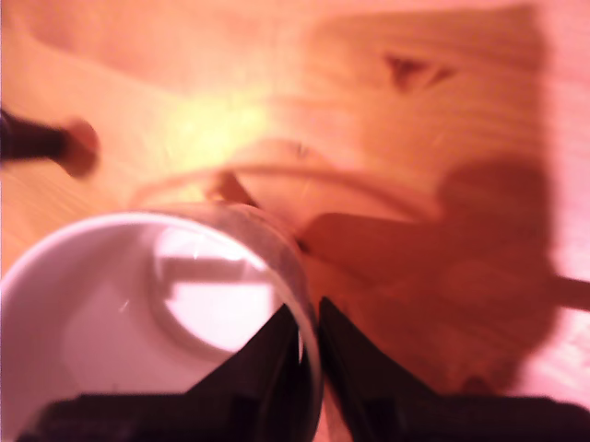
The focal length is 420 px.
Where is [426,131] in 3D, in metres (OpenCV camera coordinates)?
(0.050, -0.036, 0.168)

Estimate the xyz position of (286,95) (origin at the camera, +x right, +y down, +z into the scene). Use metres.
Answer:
(-0.007, -0.059, 0.196)

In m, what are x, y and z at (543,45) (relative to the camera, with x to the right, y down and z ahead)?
(0.085, -0.062, 0.148)

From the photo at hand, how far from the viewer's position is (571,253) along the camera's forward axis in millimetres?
149

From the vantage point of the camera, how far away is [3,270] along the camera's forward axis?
31.8 cm

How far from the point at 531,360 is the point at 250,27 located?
0.19 m

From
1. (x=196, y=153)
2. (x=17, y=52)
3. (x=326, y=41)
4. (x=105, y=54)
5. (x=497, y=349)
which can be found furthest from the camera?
(x=17, y=52)

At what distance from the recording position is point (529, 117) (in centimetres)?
15.2

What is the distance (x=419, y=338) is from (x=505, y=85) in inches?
4.13

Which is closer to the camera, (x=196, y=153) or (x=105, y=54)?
(x=196, y=153)

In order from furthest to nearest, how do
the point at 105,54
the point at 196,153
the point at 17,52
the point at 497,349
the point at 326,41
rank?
the point at 17,52 > the point at 105,54 > the point at 196,153 > the point at 326,41 > the point at 497,349

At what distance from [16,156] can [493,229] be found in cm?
26.1

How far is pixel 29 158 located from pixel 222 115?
0.14m

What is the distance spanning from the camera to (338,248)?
19.0 centimetres

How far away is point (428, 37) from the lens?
6.50 inches

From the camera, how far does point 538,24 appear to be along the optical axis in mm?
148

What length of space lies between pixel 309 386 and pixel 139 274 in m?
0.09

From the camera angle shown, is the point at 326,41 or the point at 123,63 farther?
the point at 123,63

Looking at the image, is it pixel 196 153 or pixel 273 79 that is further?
pixel 196 153

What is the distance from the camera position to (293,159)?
0.20 meters

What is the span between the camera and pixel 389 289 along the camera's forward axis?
0.594 ft

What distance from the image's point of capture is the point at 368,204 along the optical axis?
0.598 ft

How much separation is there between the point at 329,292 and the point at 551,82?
120mm
